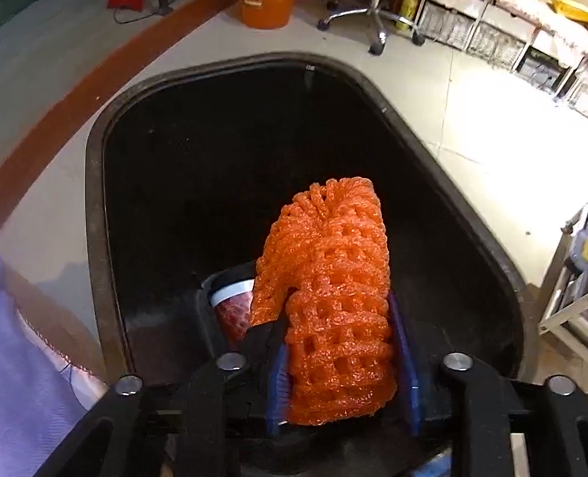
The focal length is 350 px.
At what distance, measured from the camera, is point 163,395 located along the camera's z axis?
77mm

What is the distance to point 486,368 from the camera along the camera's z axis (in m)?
0.069

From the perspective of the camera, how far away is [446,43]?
1.435m

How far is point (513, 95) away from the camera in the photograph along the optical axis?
1279mm

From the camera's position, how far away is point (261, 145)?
1.016 ft

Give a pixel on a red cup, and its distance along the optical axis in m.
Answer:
[231, 310], 0.380 m

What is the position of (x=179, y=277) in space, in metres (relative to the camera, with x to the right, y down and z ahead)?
(-0.131, 0.045, 0.382)

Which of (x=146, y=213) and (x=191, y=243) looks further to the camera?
(x=191, y=243)

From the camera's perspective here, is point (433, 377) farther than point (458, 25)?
No

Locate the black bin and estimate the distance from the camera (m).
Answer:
(460,205), 0.189 m

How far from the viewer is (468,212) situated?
0.186 meters

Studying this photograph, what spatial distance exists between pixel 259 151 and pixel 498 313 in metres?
0.241

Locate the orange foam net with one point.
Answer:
(332, 300)

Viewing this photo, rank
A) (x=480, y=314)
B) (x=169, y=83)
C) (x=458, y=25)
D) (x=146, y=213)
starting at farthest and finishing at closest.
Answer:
1. (x=458, y=25)
2. (x=146, y=213)
3. (x=169, y=83)
4. (x=480, y=314)

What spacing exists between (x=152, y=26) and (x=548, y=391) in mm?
1497

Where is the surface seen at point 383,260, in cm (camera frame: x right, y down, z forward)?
(3.1, 0.8, 11.7)

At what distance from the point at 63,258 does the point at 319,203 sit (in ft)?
3.004

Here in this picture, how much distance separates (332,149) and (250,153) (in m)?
0.077

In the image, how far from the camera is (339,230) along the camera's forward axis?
12.3cm

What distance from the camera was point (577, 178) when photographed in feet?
3.443
